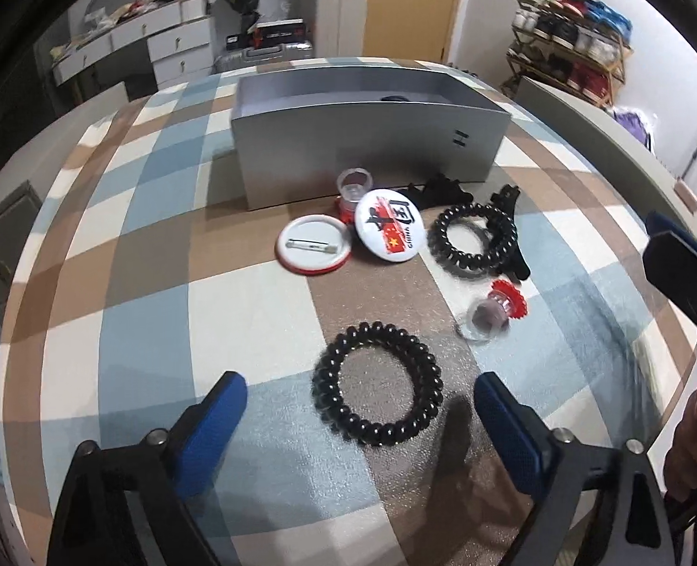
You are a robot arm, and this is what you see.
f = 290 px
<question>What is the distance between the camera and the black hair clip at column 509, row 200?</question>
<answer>18.2 centimetres.</answer>
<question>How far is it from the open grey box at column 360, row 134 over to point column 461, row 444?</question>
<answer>16.8 centimetres.</answer>
